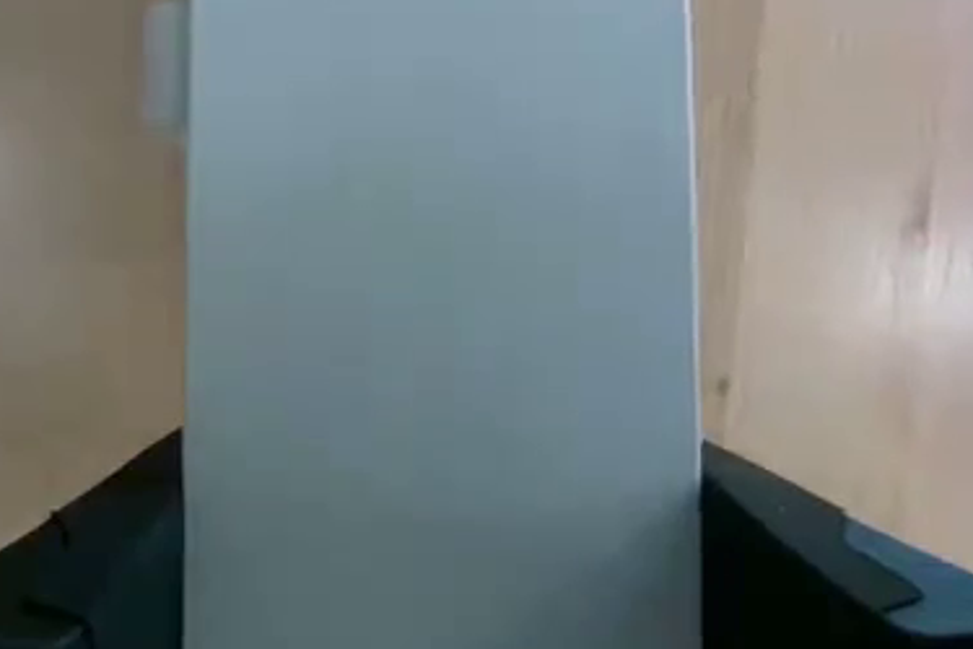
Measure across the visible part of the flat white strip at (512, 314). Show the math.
Actual span ≈ 4.6 cm
Endpoints: (188, 314), (694, 314)
Apparent span = 694 - 188 = 506 px
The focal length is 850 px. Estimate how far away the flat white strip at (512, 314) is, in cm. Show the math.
Depth = focal length * actual span / apparent span = 850 * 4.6 / 506 = 7.7 cm
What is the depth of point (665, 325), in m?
0.076
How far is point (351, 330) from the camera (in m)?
0.076
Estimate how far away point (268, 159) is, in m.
0.076
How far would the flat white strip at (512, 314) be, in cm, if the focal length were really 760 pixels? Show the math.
Depth = focal length * actual span / apparent span = 760 * 4.6 / 506 = 6.9 cm
